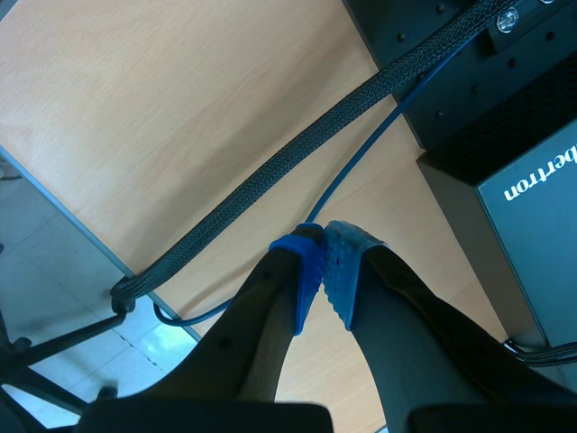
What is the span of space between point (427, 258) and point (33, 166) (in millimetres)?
306

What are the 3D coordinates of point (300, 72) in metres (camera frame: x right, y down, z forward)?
(0.006, -0.101, 0.238)

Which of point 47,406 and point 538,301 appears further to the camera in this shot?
point 47,406

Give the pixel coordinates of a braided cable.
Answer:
(298, 159)

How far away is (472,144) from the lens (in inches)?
9.18

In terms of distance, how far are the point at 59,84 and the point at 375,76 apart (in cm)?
19.7

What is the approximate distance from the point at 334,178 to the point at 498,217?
4.39 inches

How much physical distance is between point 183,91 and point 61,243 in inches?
36.02

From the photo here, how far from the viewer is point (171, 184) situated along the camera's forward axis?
0.832ft

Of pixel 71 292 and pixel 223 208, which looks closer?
pixel 223 208

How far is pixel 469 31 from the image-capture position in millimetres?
195

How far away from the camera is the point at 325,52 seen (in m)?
0.23

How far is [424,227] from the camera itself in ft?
0.95

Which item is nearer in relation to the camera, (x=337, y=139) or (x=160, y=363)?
(x=337, y=139)

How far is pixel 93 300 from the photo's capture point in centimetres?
102.2

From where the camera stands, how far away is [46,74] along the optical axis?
8.67 inches

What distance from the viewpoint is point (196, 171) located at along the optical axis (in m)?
0.25

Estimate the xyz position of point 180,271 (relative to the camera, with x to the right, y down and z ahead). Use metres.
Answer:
(-0.087, 0.037, 0.278)

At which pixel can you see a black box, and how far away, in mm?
(523, 180), 202 mm
